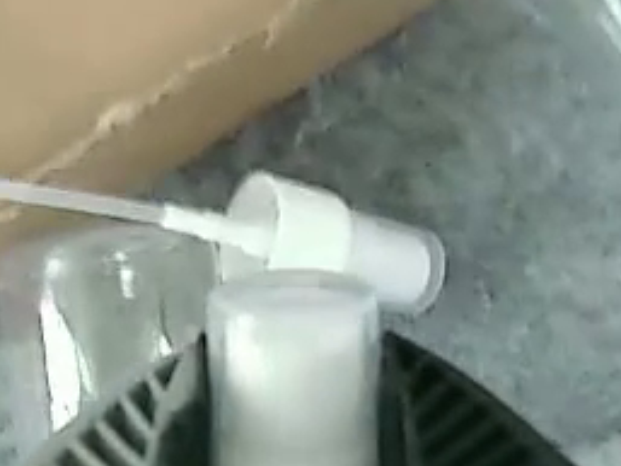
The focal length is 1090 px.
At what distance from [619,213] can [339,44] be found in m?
0.07

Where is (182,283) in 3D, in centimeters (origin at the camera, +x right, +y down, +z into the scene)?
(-2.5, 1.0, 21.0)

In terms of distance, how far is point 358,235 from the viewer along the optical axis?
205mm

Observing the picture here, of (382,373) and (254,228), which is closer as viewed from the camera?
(382,373)

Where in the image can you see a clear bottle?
(97, 327)

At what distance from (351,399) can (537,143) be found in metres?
0.12

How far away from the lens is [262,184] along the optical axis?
8.06 inches

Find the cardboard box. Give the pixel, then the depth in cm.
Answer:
(288,66), 21.3 cm

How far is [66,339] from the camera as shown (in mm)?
215

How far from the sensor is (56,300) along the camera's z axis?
20.9 centimetres

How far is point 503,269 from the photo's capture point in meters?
0.23

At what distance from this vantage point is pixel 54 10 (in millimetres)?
244

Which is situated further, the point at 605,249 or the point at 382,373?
the point at 605,249

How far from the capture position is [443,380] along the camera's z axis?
0.12 meters

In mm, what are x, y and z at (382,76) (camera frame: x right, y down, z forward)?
(16, -34, 237)

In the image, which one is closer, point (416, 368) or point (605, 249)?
point (416, 368)

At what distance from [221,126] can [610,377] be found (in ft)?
0.31

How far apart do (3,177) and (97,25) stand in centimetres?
3.9

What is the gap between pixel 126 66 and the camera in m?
0.24
